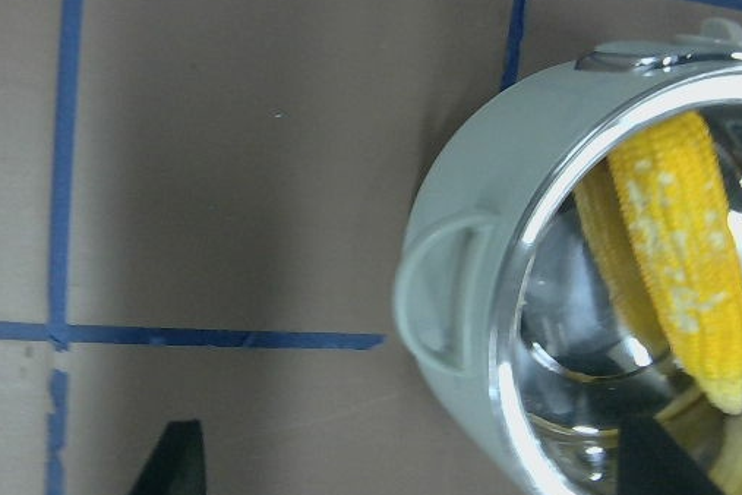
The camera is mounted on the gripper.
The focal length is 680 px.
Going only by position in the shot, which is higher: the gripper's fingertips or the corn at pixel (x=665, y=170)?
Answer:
The corn at pixel (x=665, y=170)
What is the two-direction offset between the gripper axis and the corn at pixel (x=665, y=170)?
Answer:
14.4 cm to the right; 4.9 cm up
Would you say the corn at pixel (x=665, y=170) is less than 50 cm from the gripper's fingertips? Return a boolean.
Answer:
True
